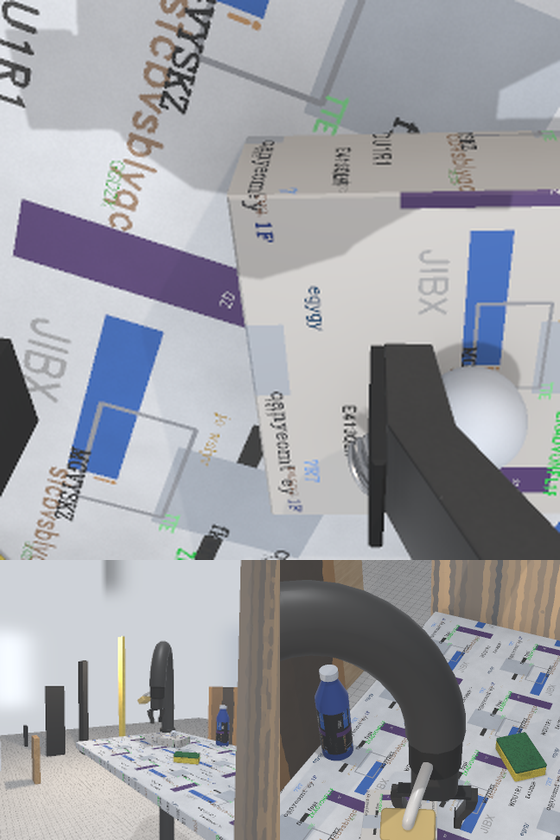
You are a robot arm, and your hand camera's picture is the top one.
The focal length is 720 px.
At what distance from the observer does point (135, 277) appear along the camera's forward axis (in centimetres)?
23.1

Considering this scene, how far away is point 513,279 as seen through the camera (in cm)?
17.5

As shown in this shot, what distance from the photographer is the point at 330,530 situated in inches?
11.63

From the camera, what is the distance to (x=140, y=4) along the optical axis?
0.18m

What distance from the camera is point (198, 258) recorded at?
0.738 feet

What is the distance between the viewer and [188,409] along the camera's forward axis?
263mm

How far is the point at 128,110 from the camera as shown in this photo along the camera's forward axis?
0.20 m

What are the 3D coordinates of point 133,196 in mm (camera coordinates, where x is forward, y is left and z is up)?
(214, 43, 25)

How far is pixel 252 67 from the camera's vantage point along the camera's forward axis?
7.40 inches

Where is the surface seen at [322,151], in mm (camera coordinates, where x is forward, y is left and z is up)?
(187, -11, 33)

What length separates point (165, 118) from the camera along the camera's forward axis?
0.20 m
